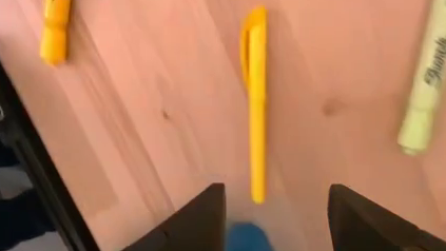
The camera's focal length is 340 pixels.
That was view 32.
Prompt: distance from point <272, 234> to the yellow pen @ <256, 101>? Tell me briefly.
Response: Estimated: 106mm.

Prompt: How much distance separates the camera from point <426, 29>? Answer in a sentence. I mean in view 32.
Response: Point <426, 29> sits about 204mm away.

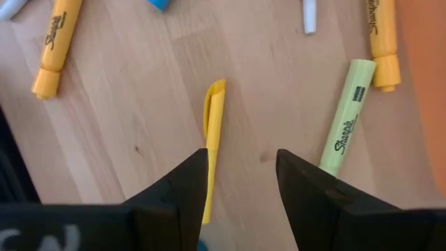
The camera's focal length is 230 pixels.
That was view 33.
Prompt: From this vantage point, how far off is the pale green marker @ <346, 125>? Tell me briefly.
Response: Depth: 187mm.

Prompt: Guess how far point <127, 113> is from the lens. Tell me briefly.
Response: Looks like 216mm.

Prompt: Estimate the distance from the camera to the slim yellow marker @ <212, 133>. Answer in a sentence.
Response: It's about 203mm away.

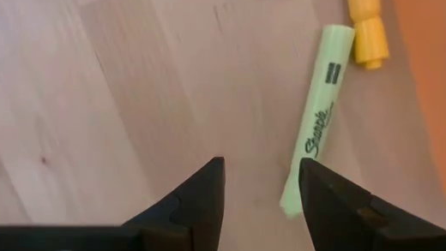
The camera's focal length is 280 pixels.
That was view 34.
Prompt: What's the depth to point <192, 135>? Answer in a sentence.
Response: Its depth is about 190mm.

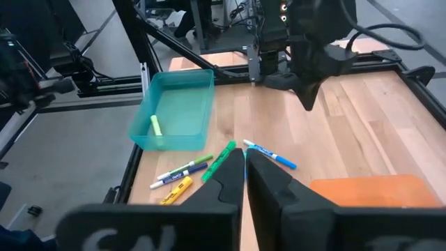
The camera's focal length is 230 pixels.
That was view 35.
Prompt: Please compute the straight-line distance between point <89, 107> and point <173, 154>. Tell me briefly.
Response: Approximately 1966mm.

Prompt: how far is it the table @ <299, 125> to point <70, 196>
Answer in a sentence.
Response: It comes to 1604mm.

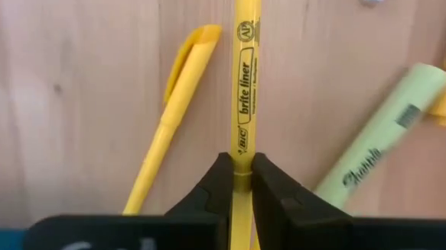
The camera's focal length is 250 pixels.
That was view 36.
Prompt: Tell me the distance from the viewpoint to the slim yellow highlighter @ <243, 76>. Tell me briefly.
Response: 92mm from the camera.

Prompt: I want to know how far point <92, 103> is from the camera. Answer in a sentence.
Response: I'd say 154mm.

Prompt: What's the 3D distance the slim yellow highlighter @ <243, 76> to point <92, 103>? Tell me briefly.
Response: Straight line: 108mm.

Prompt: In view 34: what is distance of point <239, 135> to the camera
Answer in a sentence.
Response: It's roughly 187mm from the lens.

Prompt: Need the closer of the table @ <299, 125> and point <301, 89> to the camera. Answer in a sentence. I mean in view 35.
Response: Point <301, 89> is closer.

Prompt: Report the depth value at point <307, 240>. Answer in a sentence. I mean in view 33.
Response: Point <307, 240> sits about 77mm away.

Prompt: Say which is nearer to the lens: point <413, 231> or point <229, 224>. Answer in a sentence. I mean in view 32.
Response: Point <413, 231> sits closer.

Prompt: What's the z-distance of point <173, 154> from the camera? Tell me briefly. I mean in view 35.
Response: Somewhere near 563mm.

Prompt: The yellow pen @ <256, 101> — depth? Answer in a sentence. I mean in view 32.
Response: It's about 238mm away.

